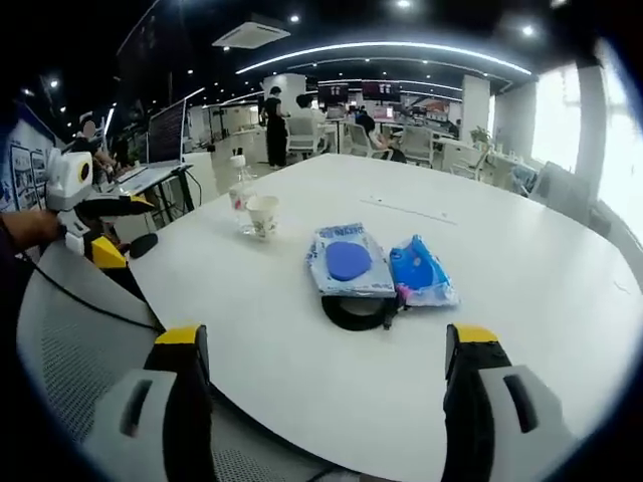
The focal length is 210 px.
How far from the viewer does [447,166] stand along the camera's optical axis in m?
2.529

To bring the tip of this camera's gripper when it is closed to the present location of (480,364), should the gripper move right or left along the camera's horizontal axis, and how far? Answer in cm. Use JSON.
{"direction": "right", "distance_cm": 5.0}

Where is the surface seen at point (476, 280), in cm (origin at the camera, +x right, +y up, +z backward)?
(28.5, -8.4, -32.0)

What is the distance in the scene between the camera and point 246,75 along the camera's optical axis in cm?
434.2

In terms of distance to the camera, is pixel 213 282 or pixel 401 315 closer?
pixel 401 315

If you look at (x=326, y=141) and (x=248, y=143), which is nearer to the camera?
(x=326, y=141)

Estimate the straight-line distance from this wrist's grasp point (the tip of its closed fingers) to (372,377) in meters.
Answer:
0.139

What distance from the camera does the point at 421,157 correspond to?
9.042ft

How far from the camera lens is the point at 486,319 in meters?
0.244

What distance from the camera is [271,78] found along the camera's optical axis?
4527mm

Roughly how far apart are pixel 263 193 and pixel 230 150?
17.232ft

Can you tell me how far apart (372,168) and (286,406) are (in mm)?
941

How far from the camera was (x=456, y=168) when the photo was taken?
2.401m

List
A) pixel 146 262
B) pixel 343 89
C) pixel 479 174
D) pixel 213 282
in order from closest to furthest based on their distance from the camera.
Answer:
pixel 213 282 → pixel 146 262 → pixel 479 174 → pixel 343 89

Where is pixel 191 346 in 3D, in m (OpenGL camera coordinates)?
(-0.060, -0.050, -0.072)

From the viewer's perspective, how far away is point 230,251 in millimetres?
413

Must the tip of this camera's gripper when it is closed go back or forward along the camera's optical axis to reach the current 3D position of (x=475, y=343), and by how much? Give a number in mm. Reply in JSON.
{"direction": "back", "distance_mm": 60}

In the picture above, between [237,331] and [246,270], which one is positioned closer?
[237,331]

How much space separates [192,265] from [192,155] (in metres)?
1.997

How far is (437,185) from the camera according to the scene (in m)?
0.757

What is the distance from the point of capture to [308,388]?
19.4 centimetres

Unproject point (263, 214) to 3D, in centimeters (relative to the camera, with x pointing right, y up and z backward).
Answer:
(-12.1, 4.3, -40.1)

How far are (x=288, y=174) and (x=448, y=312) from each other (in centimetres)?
78.2

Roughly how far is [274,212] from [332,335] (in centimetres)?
26.2

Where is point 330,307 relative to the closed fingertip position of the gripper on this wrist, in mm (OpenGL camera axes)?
(-5, -46, -161)

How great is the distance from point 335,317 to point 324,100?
395.7cm

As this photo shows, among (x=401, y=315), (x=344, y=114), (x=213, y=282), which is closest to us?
(x=401, y=315)
